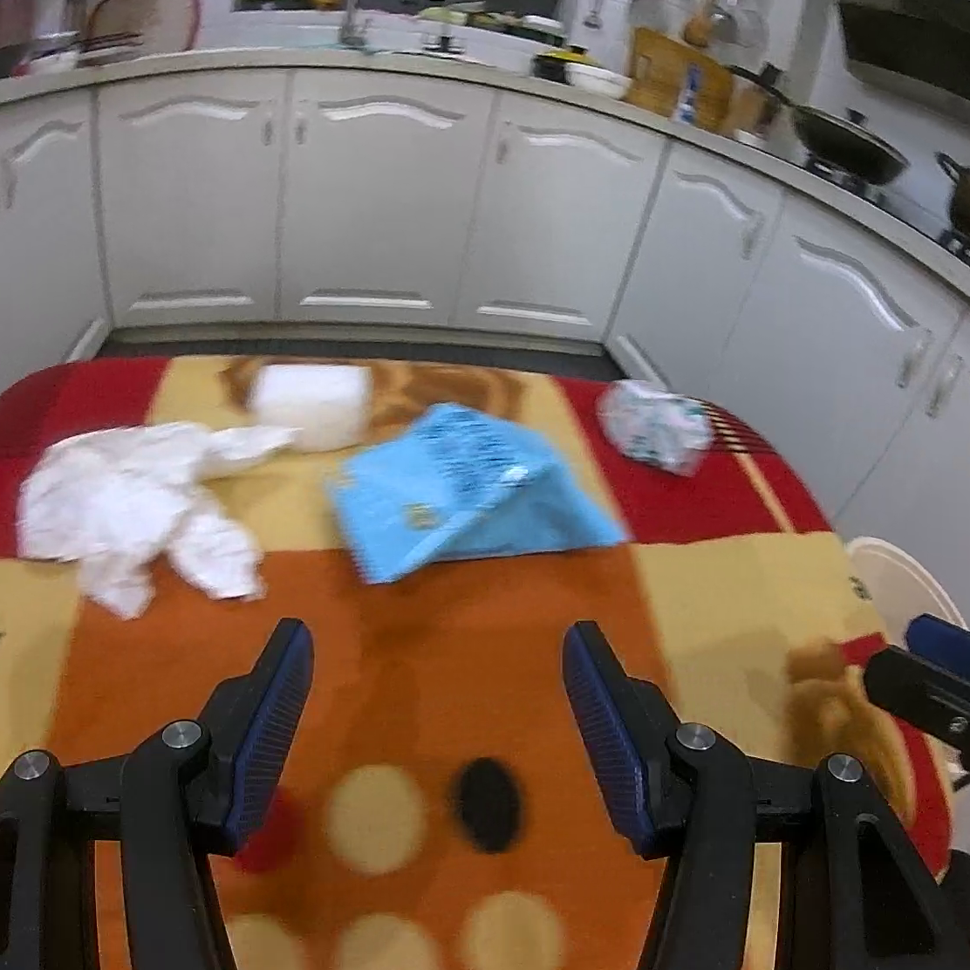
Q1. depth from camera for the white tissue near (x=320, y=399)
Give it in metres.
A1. Looks like 0.258 metres.

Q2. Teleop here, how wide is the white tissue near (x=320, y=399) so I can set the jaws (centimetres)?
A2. The white tissue near (x=320, y=399): about 5.9 centimetres.

